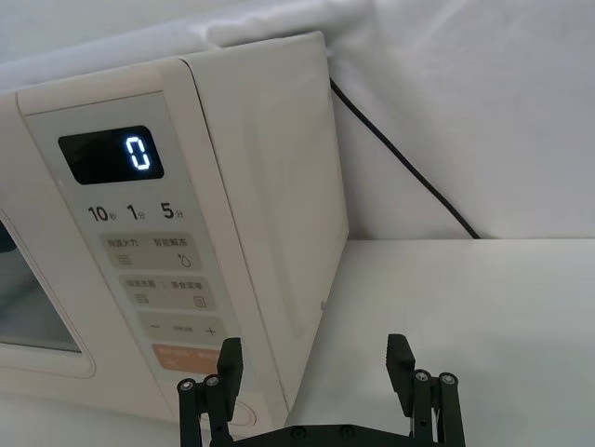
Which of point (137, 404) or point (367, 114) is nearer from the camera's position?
point (137, 404)

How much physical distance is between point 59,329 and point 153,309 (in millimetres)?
135

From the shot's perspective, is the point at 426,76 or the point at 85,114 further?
the point at 426,76

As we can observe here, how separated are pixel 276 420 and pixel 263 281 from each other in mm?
97

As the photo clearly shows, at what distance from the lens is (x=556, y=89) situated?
1.116 feet

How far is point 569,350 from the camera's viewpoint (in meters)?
0.288

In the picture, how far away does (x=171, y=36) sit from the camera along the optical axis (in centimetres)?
41.6

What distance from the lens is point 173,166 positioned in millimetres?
160

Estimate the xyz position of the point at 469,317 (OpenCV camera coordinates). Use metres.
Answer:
(0.157, 0.081, 0.338)

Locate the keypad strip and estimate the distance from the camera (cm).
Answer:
[153, 280], 19.9 cm

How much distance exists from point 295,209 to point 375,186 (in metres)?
0.206

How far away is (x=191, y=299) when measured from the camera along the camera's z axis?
0.651 ft

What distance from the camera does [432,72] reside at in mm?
365

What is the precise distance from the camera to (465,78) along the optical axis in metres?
0.358

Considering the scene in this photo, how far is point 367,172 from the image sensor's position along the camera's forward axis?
0.450m

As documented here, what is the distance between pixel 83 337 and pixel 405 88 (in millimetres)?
366

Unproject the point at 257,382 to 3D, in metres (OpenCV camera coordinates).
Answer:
(-0.026, 0.092, 0.221)

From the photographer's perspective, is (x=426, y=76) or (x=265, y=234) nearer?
(x=265, y=234)
